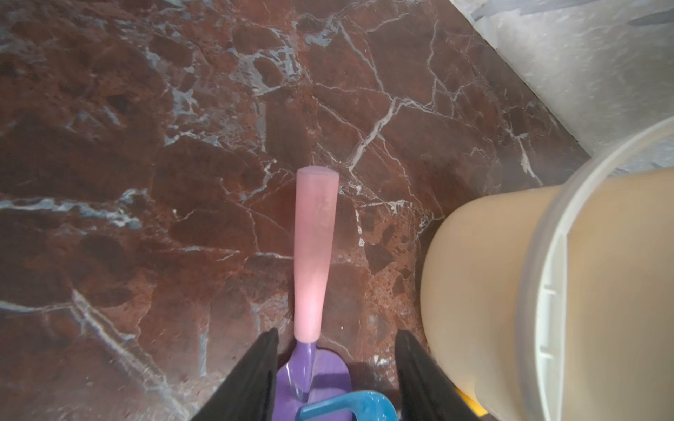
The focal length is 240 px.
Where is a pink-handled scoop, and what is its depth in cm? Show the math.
Pixel: (312, 379)
Edges: (311, 402), (335, 171)
Size in pixels = sqrt((335 - 311)^2 + (402 - 171)^2) = 232 px
True size: about 14.7 cm
Distance from the camera = focal length * true size / size in pixels = 240 * 14.7 / 232 = 15.2 cm
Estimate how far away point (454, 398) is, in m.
0.061
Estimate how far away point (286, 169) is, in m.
0.163
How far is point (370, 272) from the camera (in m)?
0.192
